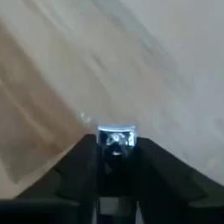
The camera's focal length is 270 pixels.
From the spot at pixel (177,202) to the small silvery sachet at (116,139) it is 0.035 meters.
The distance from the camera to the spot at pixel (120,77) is 0.105 meters.
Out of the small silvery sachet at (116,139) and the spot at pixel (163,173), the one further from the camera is the small silvery sachet at (116,139).
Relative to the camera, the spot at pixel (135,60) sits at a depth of 0.106 meters.
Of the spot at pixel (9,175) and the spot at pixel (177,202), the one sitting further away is the spot at pixel (9,175).
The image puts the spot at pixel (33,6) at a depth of 0.114 meters.
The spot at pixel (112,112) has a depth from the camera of 0.103 meters.
